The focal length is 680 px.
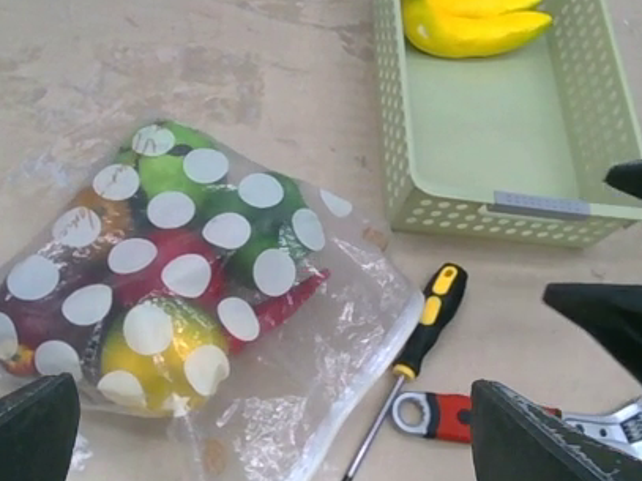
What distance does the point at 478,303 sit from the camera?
562 millimetres

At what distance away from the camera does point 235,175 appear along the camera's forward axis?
1.489 feet

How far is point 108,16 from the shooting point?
60.4 cm

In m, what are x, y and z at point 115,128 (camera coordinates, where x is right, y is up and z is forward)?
(-0.167, 0.091, 0.555)

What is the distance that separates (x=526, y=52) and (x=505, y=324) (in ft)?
0.99

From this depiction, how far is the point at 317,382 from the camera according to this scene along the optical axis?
438mm

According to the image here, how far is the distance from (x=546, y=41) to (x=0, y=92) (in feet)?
1.73

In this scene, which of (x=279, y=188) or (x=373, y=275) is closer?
(x=279, y=188)

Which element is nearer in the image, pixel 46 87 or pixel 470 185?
pixel 46 87

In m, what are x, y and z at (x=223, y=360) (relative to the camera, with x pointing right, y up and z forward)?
(-0.057, -0.070, 0.390)

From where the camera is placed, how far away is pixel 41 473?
0.404 ft

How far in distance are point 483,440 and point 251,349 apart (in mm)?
302

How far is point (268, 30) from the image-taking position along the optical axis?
0.64 metres

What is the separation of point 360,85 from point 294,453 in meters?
0.36

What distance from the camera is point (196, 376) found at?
1.243ft

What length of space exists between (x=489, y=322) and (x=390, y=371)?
0.330 ft

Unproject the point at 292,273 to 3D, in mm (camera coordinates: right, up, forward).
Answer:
(-18, -21, 433)

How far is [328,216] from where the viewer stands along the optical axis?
49.9cm

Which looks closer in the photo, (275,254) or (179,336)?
(179,336)

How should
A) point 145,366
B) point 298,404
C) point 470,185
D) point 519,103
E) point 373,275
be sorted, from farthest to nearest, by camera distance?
1. point 519,103
2. point 470,185
3. point 373,275
4. point 298,404
5. point 145,366

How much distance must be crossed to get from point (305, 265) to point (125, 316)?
0.12m

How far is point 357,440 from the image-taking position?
19.12 inches

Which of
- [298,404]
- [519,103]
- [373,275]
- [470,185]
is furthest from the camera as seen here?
[519,103]
